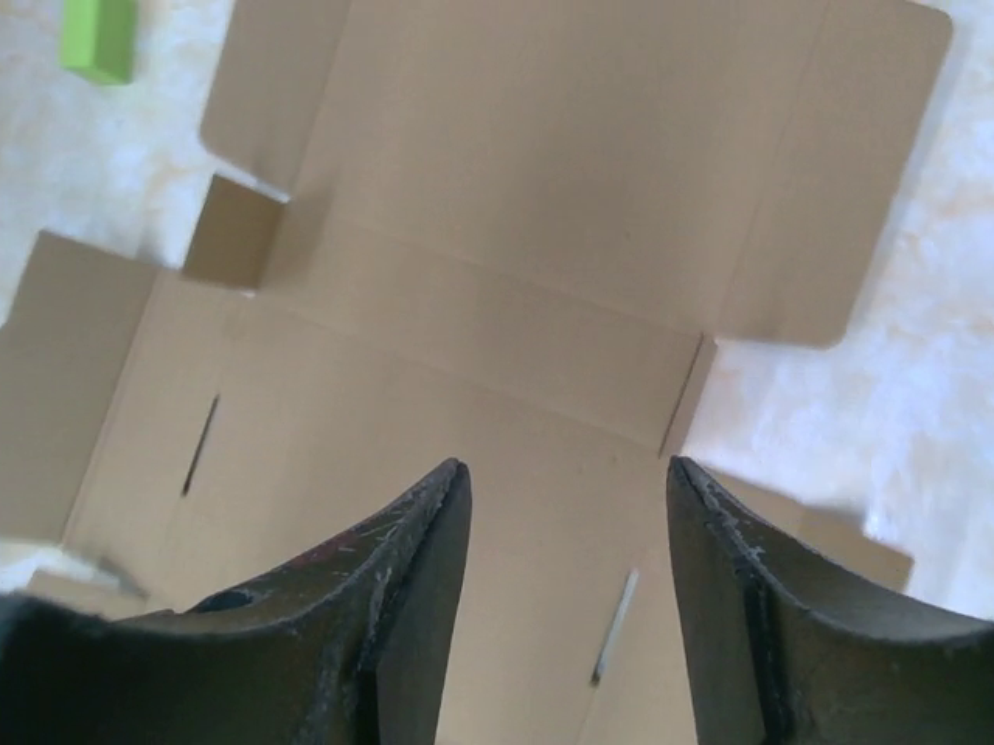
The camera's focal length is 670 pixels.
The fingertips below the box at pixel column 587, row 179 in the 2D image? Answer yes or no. yes
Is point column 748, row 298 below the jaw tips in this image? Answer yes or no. no
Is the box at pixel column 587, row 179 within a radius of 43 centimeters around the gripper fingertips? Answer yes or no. yes
